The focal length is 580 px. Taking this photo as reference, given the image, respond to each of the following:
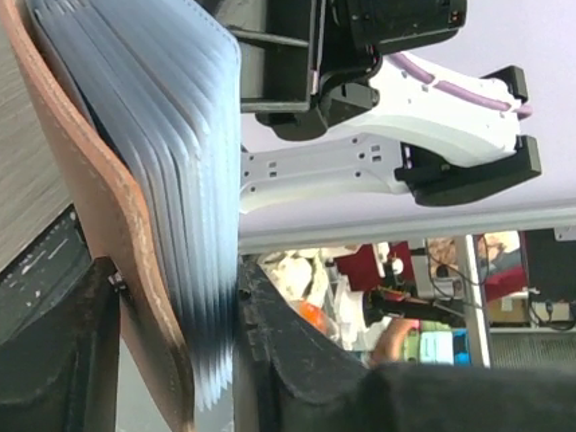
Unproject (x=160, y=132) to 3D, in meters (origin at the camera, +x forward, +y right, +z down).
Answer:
(0.096, -0.022, -0.014)

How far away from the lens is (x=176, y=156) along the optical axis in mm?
97

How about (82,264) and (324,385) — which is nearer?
(324,385)

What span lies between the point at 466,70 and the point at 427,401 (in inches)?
34.76

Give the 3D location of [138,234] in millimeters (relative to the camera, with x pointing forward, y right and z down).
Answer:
(100, -26, 3)

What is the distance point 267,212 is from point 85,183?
93.3cm

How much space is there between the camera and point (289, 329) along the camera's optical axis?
9.5cm

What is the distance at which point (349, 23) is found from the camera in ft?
0.952

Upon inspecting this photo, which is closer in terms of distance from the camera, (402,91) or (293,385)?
(293,385)

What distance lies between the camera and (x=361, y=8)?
28.1 cm

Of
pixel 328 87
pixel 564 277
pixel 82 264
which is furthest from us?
pixel 564 277

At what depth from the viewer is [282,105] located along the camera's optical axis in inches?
7.96

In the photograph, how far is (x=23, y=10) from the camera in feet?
0.332

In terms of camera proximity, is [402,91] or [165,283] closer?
[165,283]

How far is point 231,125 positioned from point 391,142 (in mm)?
490

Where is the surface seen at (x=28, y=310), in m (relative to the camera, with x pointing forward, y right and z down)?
(0.524, -0.247, 0.092)

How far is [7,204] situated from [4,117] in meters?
0.086

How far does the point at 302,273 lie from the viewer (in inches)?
43.71

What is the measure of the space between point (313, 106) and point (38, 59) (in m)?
0.244

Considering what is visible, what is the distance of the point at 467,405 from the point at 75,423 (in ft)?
0.189

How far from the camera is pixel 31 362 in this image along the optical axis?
0.074m

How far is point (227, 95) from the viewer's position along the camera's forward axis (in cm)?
10.3

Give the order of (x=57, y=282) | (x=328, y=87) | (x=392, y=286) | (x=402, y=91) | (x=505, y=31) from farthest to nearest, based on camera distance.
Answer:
(x=392, y=286) > (x=505, y=31) > (x=57, y=282) > (x=402, y=91) > (x=328, y=87)
